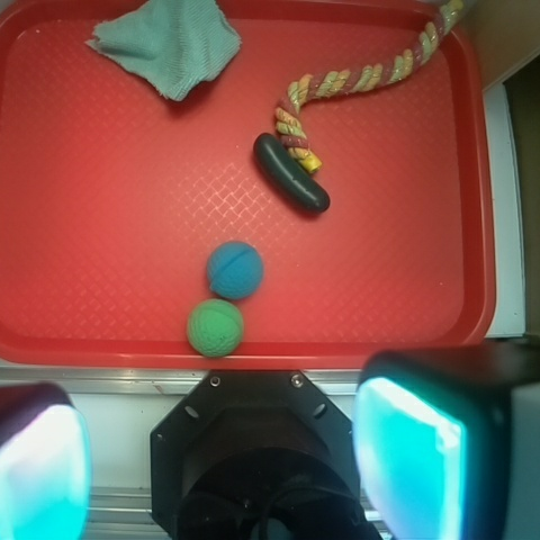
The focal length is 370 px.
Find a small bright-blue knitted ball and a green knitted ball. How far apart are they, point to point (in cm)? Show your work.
Small bright-blue knitted ball: pixel (235, 271), depth ≈ 25.0 cm
Green knitted ball: pixel (216, 326), depth ≈ 24.5 cm
Difference in the image plane ≈ 3.9 cm
Depth difference = 25.0 - 24.5 = 0.5 cm
Total distance = √(difference in the image plane² + depth difference²) = √(3.9² + 0.5²) = 3.9 cm
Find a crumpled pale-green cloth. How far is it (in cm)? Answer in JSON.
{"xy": [170, 44], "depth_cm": 27.5}
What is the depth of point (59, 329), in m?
0.28
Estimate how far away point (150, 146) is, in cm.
28.7
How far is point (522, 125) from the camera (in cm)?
29.2
